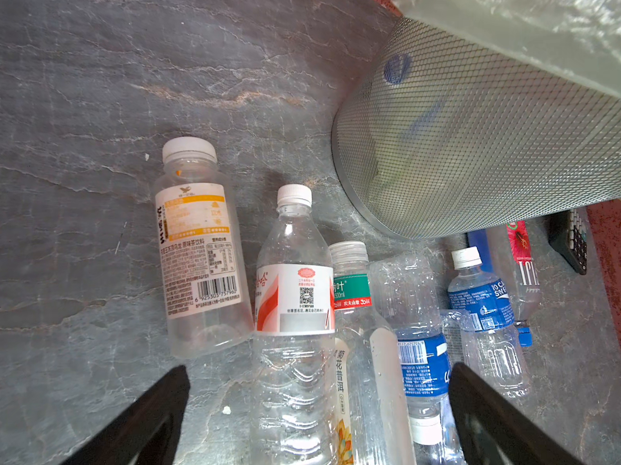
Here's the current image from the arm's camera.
<question>gripper has to go right for the red-and-white-labelled bottle @ [296, 305]? Write 1 for yes and 0 for no.</question>
<answer>0</answer>
<question>Q: lateral offset of the green-banded bottle @ [350, 289] from the end effector's fingertips. [mm]</question>
<answer>29 millimetres to the right</answer>
<question>Depth reading at the orange-labelled tea bottle @ [198, 247]? [mm]</question>
<answer>179 millimetres</answer>
<question>Should the TCP slide left or right to align with the orange-labelled tea bottle @ [198, 247]?</question>
<answer>Left</answer>
